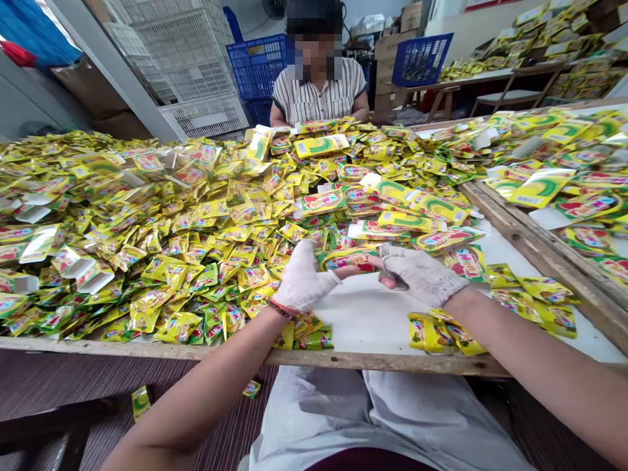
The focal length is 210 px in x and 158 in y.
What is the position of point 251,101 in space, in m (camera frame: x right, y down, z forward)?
(-0.525, -1.496, 1.715)

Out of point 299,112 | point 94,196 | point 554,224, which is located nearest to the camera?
point 554,224

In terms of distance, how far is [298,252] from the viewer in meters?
0.312

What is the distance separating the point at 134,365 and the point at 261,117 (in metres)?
2.622

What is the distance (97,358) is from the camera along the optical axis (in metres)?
0.935

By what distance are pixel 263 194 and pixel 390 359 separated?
457 millimetres

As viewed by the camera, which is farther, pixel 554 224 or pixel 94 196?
pixel 94 196

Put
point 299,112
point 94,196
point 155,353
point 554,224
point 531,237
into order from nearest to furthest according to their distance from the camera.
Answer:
point 155,353 → point 531,237 → point 554,224 → point 94,196 → point 299,112

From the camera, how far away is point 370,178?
468mm

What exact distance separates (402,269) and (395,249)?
4.9 centimetres

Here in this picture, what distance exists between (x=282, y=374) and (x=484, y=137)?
1021 mm

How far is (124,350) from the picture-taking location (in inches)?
11.96

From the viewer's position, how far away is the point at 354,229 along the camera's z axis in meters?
0.459

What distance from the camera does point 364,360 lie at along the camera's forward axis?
26.0 cm

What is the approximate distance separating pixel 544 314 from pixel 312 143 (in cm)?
57.1

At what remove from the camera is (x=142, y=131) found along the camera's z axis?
6.600 ft

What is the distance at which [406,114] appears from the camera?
2.716 meters

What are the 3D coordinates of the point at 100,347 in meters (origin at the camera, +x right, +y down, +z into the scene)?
(-0.349, 0.245, 0.312)

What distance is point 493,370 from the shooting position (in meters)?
0.242

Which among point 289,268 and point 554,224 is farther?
point 554,224

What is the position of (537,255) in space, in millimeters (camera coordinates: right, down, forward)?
(371, 45, 363)

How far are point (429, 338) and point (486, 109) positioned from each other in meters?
2.894

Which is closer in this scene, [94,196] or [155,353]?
[155,353]
